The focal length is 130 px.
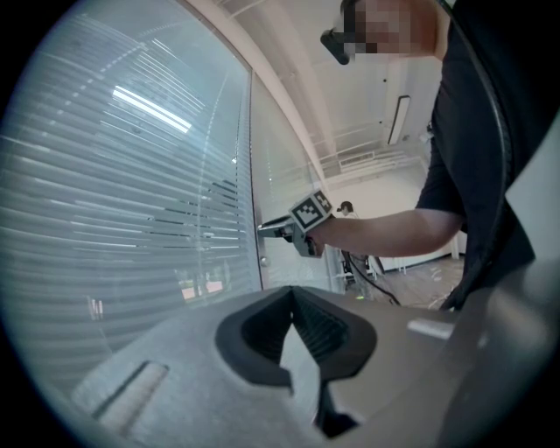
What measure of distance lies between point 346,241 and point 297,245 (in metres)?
0.112

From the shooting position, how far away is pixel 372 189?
2962 millimetres

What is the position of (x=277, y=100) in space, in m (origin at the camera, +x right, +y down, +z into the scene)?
(-0.055, -1.016, 0.878)

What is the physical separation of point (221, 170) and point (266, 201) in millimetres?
198

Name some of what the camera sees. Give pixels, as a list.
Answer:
- slats [131,174]

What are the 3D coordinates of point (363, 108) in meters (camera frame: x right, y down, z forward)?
(1.428, -2.050, 1.733)

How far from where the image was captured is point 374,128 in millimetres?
2123

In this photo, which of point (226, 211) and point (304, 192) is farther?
point (304, 192)

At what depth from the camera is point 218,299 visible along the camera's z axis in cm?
23.7

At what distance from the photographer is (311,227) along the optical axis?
0.908ft

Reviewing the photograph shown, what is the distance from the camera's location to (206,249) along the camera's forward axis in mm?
244

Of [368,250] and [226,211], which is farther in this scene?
[226,211]

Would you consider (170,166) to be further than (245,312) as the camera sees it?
Yes

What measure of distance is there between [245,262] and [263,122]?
0.698 meters

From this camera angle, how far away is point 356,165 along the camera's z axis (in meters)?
2.891

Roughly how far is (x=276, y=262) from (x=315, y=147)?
303.8 cm

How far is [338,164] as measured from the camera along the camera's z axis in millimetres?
3080

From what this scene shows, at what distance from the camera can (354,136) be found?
2.425 metres
